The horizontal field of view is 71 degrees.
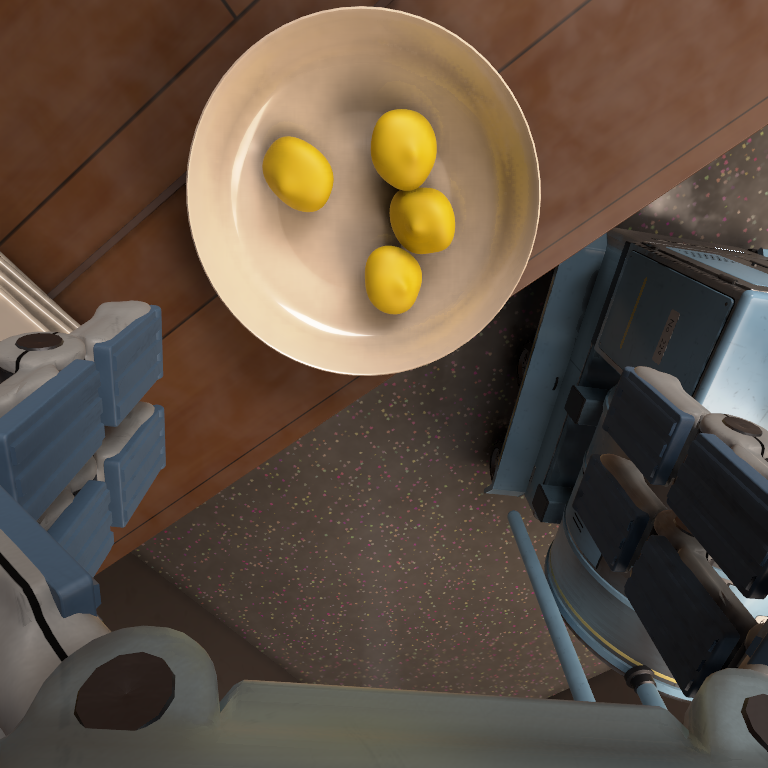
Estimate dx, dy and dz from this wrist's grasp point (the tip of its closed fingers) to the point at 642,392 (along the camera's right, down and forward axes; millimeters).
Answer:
(63, -7, -14)

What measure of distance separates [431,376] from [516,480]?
339 millimetres

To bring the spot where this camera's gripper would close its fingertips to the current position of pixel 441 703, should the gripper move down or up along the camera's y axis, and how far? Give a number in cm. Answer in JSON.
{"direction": "down", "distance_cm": 2.3}

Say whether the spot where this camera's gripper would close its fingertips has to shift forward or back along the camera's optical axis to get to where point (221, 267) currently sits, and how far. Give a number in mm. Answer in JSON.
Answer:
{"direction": "forward", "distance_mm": 275}

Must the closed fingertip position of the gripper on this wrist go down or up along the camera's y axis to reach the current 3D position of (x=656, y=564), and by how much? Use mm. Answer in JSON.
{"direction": "down", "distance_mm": 32}

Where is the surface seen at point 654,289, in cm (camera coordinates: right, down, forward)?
(44.7, -15.6, 89.0)

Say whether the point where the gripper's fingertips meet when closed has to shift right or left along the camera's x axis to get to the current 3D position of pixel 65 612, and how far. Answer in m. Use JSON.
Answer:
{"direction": "left", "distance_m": 0.035}

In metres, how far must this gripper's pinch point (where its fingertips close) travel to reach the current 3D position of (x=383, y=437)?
1.332

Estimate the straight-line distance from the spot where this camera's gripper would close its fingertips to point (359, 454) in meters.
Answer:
1.362

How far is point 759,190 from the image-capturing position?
121.2 cm

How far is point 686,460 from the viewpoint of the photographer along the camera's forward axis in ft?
0.382

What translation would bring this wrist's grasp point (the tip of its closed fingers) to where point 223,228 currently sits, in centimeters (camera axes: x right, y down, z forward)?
(-12.8, -13.1, 27.5)

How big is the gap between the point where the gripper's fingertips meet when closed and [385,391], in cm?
126.1

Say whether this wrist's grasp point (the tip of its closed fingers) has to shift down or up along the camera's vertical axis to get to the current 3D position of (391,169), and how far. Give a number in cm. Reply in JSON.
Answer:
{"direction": "up", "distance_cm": 16.5}

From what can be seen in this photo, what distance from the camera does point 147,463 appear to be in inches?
5.35

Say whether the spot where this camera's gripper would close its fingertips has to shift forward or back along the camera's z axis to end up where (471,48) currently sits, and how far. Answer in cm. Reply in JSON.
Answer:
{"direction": "forward", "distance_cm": 20.3}

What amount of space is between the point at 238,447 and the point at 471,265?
29.3 centimetres

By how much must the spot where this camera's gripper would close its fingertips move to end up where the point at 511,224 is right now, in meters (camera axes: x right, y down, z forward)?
(0.100, -0.135, 0.277)

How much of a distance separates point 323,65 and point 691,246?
3.087 feet

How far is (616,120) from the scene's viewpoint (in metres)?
0.425
